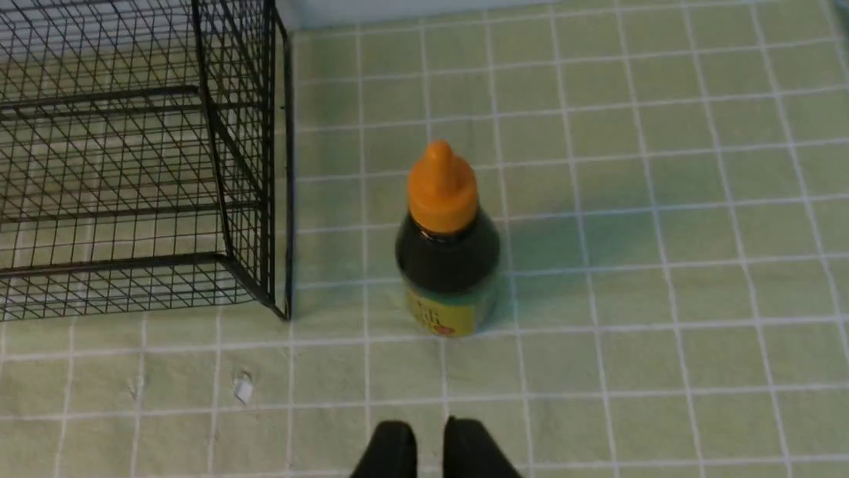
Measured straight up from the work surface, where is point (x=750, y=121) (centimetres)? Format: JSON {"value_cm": 0.0}
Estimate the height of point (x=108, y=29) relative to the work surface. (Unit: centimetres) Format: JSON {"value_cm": 1.8}
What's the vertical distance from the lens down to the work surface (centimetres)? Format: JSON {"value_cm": 43.4}
